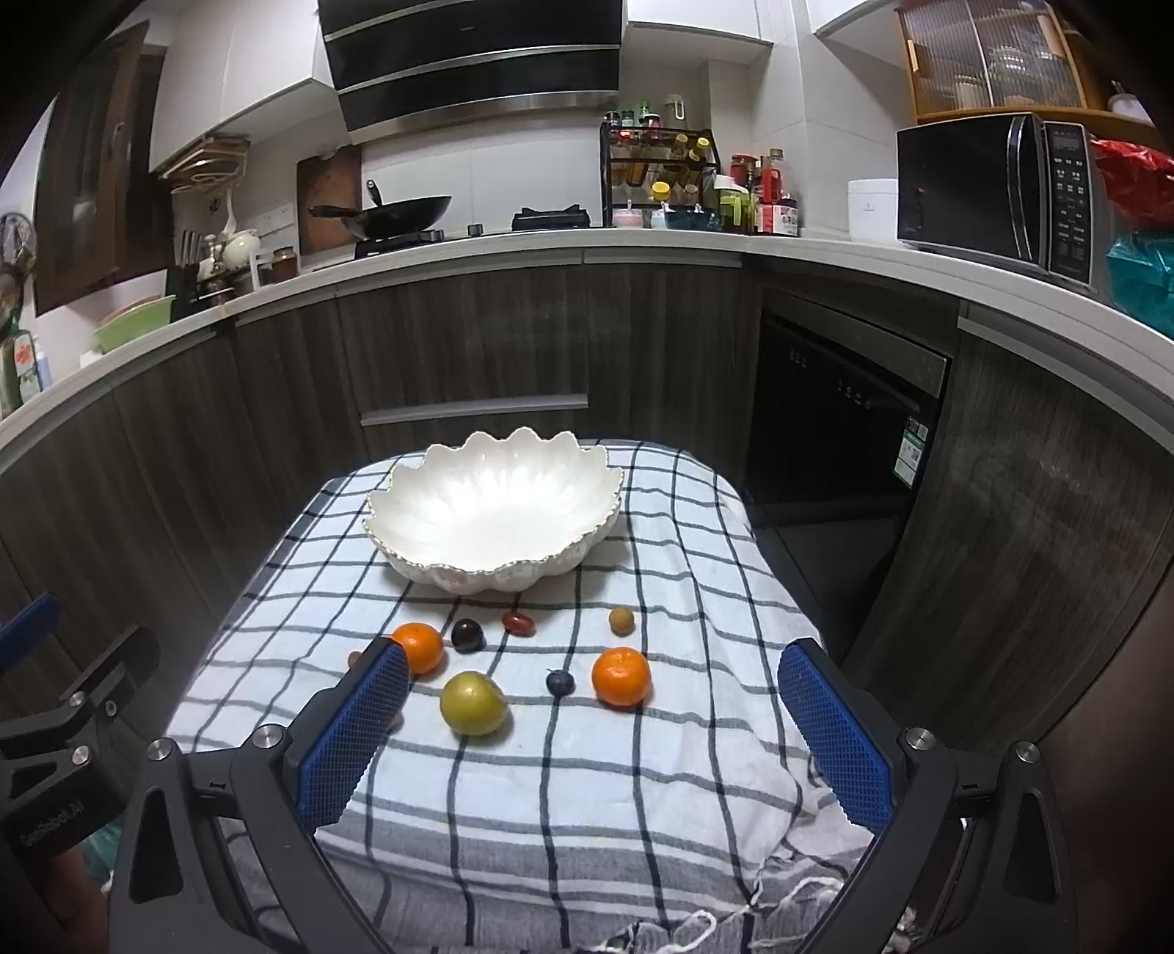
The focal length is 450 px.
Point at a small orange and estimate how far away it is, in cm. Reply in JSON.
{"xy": [621, 677], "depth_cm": 30.0}
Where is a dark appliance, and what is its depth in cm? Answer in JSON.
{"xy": [845, 395], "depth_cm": 61.3}
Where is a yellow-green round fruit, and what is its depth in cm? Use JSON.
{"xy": [475, 707], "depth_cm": 27.1}
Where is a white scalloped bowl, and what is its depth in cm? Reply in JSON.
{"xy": [486, 514], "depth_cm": 53.3}
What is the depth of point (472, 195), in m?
1.183
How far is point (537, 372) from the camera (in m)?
1.001
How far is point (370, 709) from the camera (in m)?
0.082
